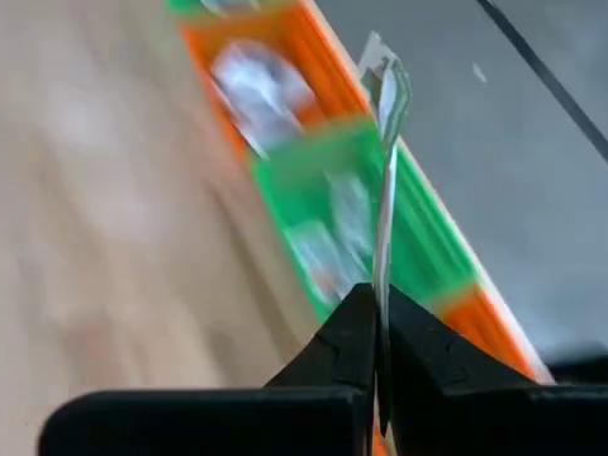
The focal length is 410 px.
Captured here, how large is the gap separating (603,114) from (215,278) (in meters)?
1.84

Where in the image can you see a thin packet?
(385, 151)

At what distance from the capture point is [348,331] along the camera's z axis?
0.248 feet

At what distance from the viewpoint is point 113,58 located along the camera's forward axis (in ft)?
1.32

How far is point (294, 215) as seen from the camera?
341 mm

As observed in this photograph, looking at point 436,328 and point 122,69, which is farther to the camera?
point 122,69

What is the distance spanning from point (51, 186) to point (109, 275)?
0.09 meters

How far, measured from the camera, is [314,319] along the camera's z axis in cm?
31.2

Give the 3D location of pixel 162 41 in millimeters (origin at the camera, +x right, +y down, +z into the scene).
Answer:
(-139, -185, 417)

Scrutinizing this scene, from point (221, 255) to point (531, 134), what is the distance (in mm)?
1522

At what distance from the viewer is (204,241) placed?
0.33 meters

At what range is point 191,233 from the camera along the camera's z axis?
33.6cm

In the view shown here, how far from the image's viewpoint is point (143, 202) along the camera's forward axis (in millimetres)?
345

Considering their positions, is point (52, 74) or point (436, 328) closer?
point (436, 328)

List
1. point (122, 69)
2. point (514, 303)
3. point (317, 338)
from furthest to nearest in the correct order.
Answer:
point (514, 303) > point (122, 69) > point (317, 338)

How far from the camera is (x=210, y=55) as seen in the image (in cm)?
37.9

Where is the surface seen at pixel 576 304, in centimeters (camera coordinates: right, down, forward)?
(85.7, 24.1, 121.1)

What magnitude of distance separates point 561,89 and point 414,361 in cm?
193.5
